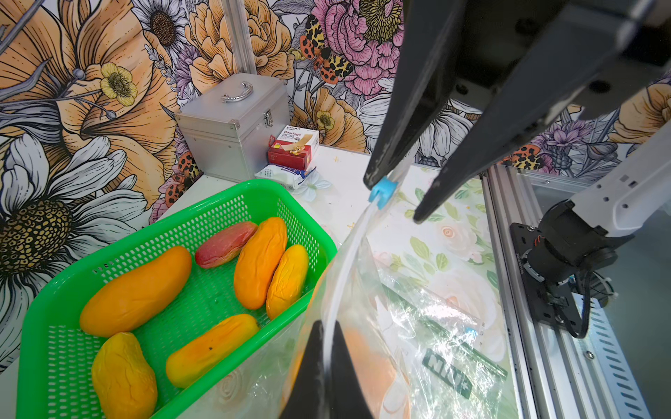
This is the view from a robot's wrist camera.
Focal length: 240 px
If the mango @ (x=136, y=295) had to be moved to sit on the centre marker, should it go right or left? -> Right
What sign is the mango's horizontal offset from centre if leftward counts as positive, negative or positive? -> Positive
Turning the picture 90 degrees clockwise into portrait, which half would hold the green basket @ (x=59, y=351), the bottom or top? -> Top
